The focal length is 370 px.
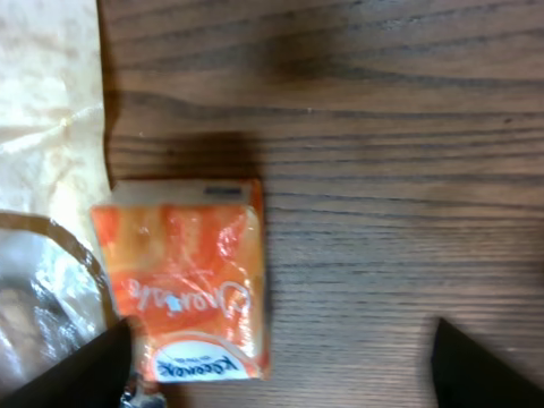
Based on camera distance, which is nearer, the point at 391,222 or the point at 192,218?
the point at 192,218

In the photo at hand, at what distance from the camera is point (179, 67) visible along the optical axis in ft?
0.39

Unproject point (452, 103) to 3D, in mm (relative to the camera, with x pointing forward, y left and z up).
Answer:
(115, -57, 32)

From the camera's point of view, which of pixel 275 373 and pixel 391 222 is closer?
pixel 391 222

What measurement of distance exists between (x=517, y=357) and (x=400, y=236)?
8.0cm

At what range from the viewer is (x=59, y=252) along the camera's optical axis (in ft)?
0.43

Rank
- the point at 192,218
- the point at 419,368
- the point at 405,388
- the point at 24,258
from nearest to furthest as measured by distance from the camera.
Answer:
the point at 419,368, the point at 192,218, the point at 24,258, the point at 405,388

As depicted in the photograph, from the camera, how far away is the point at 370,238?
0.450 ft

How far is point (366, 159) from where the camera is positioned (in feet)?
0.41

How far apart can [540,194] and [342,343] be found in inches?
3.77

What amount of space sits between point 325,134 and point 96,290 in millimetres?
105

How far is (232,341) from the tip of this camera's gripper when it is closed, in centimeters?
3.2

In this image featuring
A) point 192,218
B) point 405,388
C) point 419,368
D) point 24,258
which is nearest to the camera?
point 419,368

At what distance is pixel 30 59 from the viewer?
10.9 cm

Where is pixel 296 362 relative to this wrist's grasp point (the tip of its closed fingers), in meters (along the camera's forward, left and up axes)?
(0.072, -0.011, -0.038)

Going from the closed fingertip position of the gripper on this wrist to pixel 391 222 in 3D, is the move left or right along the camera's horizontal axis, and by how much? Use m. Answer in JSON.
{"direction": "right", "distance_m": 0.043}

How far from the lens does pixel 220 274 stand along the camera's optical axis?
0.370 feet

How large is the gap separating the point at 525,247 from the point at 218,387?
0.485 feet

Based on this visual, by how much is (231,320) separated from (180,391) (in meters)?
0.09

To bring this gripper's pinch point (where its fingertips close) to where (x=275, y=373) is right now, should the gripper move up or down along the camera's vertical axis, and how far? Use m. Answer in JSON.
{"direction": "down", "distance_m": 0.045}

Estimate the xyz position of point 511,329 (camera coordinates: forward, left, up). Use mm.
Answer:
(148, -98, -51)

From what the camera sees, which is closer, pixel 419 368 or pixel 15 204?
pixel 419 368

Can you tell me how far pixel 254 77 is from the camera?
0.385 feet

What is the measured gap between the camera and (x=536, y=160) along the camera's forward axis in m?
0.12

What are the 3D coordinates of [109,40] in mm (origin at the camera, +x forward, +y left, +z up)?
(117, 52, 52)

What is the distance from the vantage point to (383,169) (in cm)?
12.6

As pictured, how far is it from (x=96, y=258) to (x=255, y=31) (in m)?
0.10
